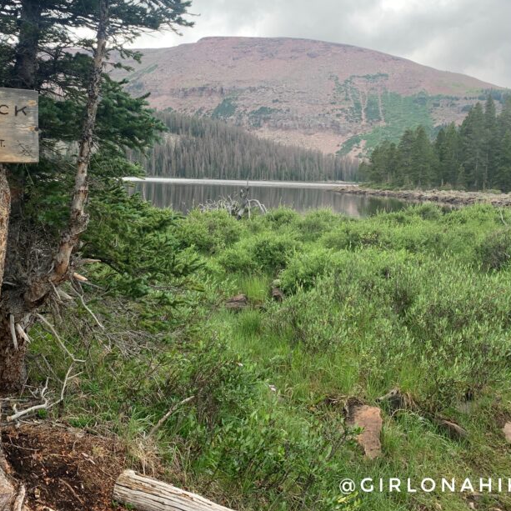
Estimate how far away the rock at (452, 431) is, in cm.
420.7
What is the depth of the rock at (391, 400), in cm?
450.8
